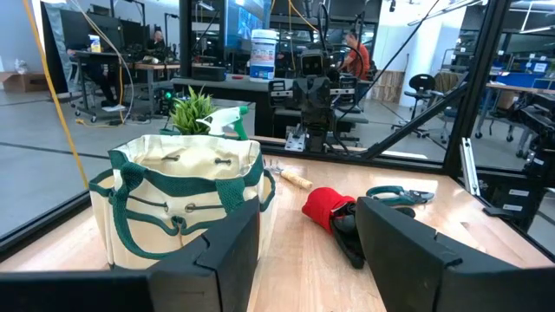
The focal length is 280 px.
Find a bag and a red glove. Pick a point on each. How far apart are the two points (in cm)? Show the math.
Bag: at (153, 206), depth ~ 23.1 cm
Red glove: at (324, 200), depth ~ 43.8 cm
Offset in the image plane ~ 17.7 cm
Depth offset = 43.8 - 23.1 = 20.7 cm
Distance = sqrt(offset in the image plane**2 + depth offset**2) = sqrt(17.7**2 + 20.7**2) = 27.2 cm
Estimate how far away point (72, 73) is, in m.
4.274
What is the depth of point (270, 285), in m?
0.323
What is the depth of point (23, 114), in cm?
416.2
